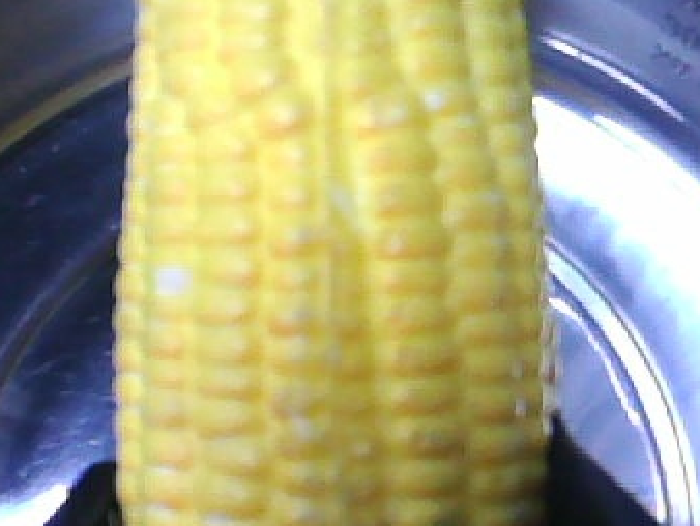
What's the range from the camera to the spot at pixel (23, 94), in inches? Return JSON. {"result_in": 6.9}
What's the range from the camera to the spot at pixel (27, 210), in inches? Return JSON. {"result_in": 7.2}
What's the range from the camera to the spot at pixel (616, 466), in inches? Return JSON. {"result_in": 6.9}
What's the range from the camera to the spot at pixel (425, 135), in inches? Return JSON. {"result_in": 3.8}
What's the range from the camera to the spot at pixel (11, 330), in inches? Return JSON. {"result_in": 7.3}
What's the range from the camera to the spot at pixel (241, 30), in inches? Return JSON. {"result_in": 3.9}
